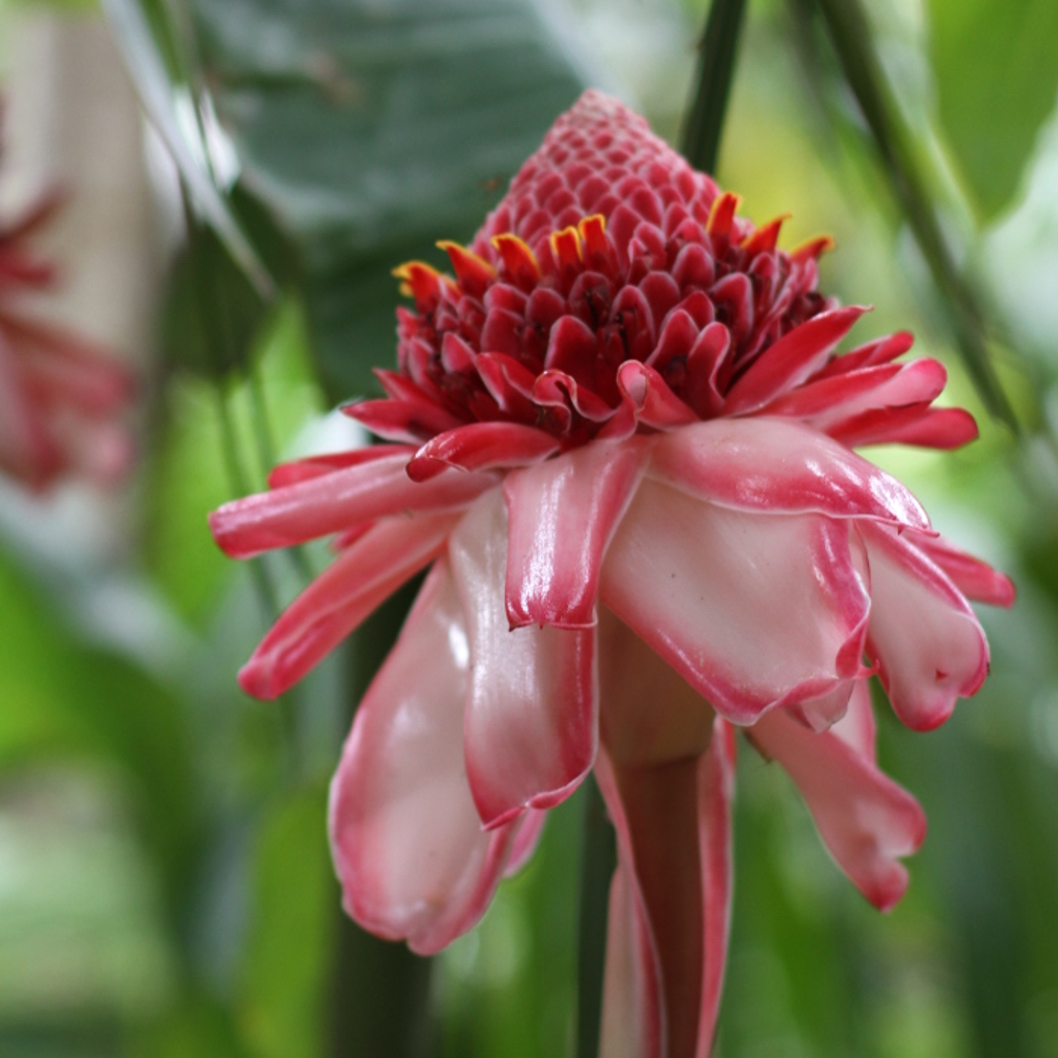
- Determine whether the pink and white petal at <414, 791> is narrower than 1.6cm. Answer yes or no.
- No
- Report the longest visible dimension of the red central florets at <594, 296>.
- 7.7cm
